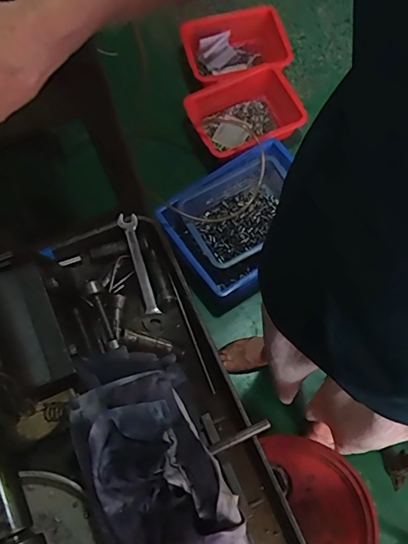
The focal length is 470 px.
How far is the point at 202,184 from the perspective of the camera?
131.1 centimetres

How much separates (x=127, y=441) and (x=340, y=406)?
0.41 m

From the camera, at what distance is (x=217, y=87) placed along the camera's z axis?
150.0 cm

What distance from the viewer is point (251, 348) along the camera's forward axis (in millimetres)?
1185

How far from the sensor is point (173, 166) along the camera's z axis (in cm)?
134.5

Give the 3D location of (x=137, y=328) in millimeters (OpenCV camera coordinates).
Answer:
(-83, 72, 587)

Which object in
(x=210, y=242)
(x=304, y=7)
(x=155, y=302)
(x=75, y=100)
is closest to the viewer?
(x=155, y=302)

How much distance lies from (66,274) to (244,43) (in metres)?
1.31

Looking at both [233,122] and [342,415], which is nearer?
[342,415]

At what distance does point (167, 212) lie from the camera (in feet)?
4.30

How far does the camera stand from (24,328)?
0.41 meters

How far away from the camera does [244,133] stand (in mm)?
1470

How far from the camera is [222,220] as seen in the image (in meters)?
1.33

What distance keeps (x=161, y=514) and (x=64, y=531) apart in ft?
0.35

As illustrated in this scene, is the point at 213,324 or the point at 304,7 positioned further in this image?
the point at 304,7

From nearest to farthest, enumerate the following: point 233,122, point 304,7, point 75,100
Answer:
point 75,100, point 233,122, point 304,7

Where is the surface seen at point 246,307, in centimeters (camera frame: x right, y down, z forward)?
(11.9, 10.1, 129.4)

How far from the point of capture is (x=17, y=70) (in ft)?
1.10

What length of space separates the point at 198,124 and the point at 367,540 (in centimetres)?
115.7

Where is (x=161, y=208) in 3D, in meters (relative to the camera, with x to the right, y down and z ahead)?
(-0.113, -0.165, 1.299)

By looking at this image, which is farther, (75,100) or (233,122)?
(233,122)

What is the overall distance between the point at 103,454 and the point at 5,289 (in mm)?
187

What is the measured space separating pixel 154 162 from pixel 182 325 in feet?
2.60
